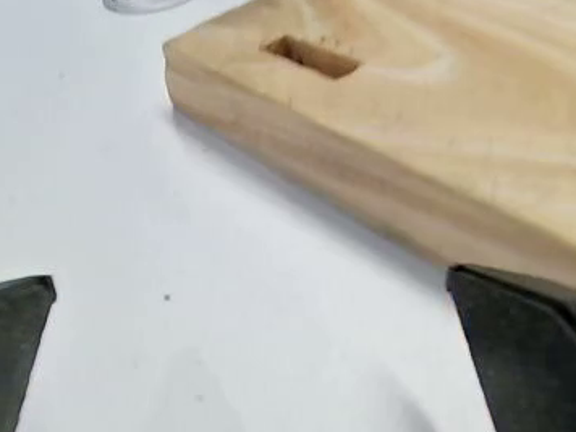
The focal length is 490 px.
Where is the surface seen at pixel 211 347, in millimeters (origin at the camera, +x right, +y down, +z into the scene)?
(-21, 37, 133)

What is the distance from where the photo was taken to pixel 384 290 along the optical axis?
14.6 cm

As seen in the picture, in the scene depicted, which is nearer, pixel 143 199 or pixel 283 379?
pixel 283 379

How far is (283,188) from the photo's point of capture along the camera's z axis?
0.179 meters

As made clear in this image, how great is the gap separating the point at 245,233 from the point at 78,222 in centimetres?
6.2

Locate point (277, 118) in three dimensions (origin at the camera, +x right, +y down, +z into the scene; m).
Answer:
(-0.004, -0.032, 0.170)

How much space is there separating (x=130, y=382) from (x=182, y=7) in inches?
9.59

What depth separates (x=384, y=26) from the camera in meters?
0.196

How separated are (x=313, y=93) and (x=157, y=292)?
82 millimetres

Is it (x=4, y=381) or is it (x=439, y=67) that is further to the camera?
(x=439, y=67)

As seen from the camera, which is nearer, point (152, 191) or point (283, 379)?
point (283, 379)

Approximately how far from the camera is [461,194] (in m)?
0.132

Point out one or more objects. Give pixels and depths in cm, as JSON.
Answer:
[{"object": "board", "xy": [489, 96], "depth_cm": 16.0}]

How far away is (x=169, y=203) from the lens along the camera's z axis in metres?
0.176

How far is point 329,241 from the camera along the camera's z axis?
0.526 ft

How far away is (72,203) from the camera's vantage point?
178 mm

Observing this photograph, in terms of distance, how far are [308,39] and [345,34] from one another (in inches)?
0.53

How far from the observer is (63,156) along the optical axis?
0.199 m
